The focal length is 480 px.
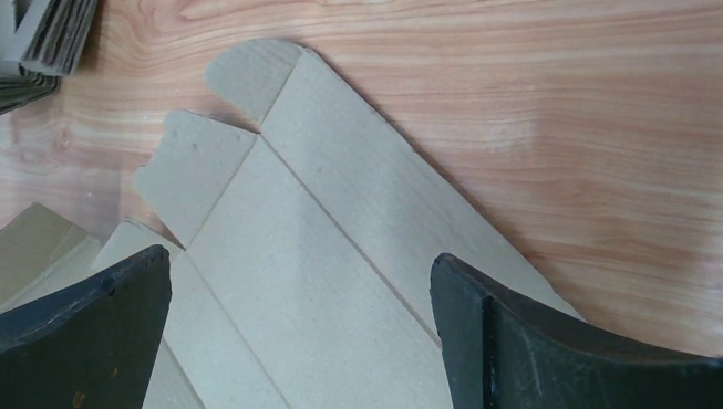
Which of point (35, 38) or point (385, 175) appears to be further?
point (35, 38)

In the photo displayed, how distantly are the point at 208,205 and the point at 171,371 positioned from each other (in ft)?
0.37

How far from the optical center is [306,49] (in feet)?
0.74

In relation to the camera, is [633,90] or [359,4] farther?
[359,4]

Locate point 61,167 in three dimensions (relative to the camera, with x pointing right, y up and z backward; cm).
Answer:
(-23.8, 2.9, -35.4)

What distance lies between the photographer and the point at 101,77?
0.32 metres

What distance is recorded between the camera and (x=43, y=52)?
0.29m

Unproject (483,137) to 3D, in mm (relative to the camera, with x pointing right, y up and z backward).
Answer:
(46, 26, -186)

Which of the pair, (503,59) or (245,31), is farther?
(245,31)

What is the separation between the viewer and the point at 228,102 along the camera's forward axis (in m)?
0.26

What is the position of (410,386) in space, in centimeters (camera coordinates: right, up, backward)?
(2.0, -7.8, -20.7)

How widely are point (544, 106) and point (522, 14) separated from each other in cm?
3.5

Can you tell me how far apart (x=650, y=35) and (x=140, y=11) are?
0.917 feet

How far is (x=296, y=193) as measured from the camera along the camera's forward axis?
0.23m

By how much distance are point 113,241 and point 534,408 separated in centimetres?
28.5

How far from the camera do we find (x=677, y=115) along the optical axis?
0.509 feet

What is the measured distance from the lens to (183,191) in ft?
0.90

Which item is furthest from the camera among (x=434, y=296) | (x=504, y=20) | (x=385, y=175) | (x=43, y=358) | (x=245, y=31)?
(x=245, y=31)

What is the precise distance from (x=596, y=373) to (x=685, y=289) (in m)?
0.12

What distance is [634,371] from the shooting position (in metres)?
0.06

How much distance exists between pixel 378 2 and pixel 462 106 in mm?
61

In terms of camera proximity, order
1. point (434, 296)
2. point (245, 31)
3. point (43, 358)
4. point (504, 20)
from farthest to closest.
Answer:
1. point (245, 31)
2. point (504, 20)
3. point (434, 296)
4. point (43, 358)

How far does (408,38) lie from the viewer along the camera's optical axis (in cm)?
19.9
